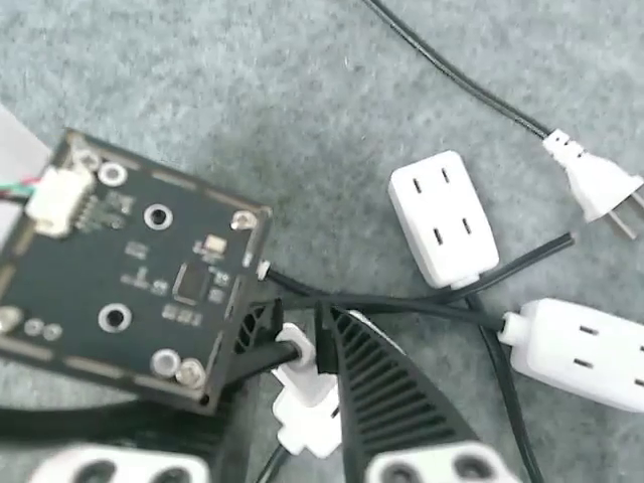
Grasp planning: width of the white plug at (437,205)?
about 1.3 in
